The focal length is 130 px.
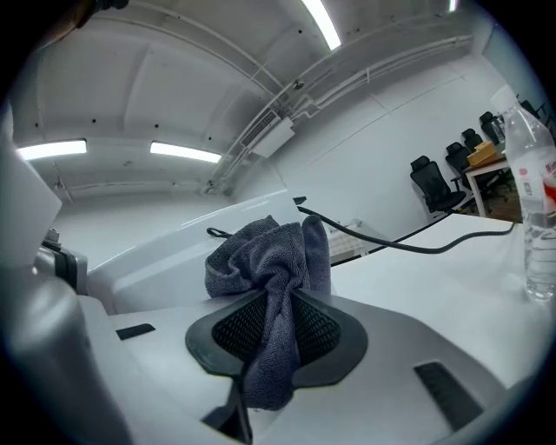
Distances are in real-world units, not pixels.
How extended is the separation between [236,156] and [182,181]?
1357 mm

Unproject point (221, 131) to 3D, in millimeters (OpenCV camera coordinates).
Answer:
(-1150, -1861, 2186)

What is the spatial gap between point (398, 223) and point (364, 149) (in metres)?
1.410

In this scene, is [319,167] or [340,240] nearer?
[340,240]

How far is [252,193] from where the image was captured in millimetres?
3458

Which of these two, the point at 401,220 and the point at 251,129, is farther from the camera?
the point at 251,129

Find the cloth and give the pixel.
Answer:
(265, 261)

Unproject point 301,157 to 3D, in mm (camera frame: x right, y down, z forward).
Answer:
(468, -1412, 2576)

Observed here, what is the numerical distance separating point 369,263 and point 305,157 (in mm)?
2628

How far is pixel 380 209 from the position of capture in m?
1.913

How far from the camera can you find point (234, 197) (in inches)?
152.95

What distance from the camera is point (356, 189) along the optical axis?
2094 mm

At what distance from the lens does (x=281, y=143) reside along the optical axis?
2.549 m

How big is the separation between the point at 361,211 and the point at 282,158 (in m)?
2.003

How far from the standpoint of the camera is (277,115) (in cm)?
184.8

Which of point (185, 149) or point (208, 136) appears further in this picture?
point (208, 136)

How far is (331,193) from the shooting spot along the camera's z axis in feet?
7.730

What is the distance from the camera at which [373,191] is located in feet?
6.362
